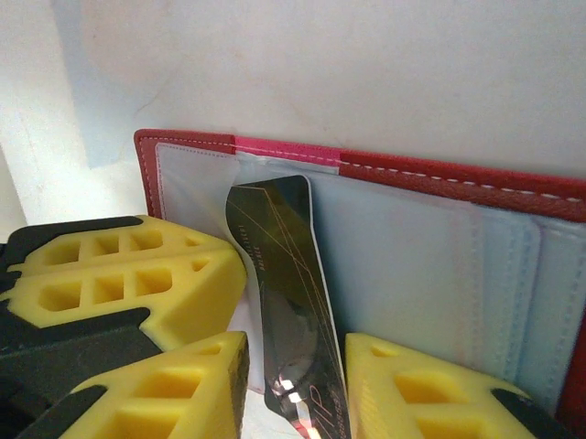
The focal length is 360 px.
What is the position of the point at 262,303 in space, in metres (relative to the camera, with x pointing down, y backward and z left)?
(0.027, -0.118, 0.009)

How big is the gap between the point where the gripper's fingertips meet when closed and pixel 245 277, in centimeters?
3.7

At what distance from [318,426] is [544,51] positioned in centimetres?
11.2

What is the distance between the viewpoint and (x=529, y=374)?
0.221 ft

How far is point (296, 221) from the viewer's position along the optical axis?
9.2 centimetres

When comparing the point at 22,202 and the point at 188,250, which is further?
the point at 22,202

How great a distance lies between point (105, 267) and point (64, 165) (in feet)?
0.71

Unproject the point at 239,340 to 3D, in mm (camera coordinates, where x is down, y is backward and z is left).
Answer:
(28, -83, 12)

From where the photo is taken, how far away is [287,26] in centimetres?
8.5

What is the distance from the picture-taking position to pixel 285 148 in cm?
9.8

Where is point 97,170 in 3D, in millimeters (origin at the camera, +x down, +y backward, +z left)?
(-30, -220, 119)

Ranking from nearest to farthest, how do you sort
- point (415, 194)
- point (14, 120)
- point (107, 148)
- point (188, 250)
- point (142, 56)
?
point (415, 194)
point (188, 250)
point (142, 56)
point (107, 148)
point (14, 120)

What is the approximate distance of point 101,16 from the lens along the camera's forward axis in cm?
15.4

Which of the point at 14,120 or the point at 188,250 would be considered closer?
the point at 188,250

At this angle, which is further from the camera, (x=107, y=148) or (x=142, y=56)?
(x=107, y=148)

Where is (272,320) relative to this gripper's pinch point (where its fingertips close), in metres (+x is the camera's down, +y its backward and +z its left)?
(-0.002, -0.020, 0.007)

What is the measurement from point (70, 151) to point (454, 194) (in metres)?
0.27

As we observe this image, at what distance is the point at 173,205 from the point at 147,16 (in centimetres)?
7.1

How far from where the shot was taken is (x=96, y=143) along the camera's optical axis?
0.677 ft

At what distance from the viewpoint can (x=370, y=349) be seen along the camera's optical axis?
0.08 m

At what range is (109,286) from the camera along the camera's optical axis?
0.10m

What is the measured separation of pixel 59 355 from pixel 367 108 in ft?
0.30

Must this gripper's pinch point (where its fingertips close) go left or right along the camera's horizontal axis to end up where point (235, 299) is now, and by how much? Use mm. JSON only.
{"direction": "left", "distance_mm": 20}

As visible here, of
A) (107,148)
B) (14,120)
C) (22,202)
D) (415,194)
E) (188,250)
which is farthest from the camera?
(22,202)

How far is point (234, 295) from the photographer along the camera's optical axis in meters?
0.12

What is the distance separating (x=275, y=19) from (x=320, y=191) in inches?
1.72

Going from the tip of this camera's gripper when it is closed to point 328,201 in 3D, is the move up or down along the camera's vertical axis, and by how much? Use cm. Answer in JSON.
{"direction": "up", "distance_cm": 3.8}
